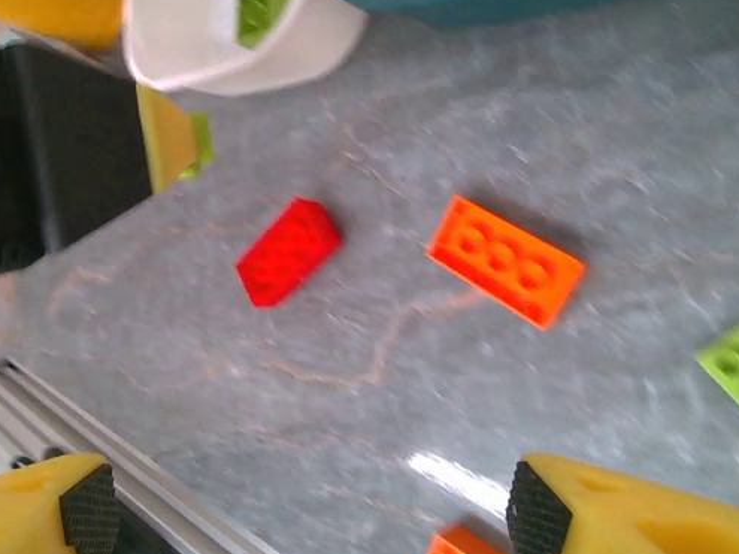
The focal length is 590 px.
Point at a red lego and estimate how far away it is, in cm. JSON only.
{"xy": [291, 250], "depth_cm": 32.6}
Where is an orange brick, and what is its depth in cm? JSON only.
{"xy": [520, 269], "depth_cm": 24.8}
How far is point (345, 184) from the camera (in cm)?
33.0
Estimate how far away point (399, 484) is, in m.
0.30
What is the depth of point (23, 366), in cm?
61.5
